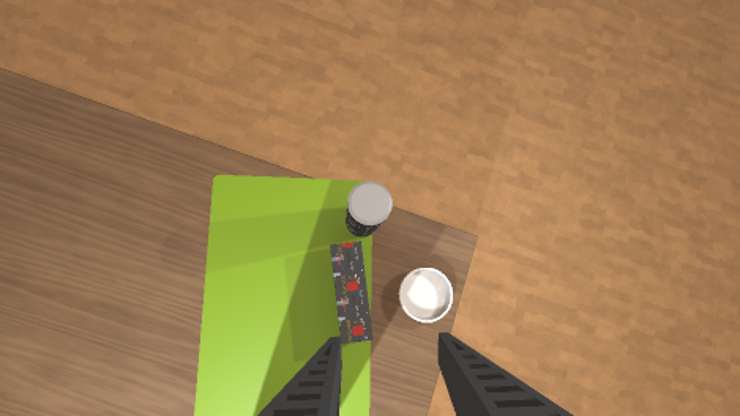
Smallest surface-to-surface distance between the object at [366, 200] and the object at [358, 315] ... 1.1 cm
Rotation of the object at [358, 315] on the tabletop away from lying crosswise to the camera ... 83°
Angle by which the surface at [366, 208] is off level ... 0°
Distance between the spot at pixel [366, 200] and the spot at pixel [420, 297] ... 20.3 cm
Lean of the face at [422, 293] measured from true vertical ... 90°
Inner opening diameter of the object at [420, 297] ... 7.7 cm
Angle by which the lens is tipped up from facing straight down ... 13°
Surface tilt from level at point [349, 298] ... 0°
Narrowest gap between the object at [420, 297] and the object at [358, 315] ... 5.0 cm
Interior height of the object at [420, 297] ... 1.6 cm
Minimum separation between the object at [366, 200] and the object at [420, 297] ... 8.4 cm
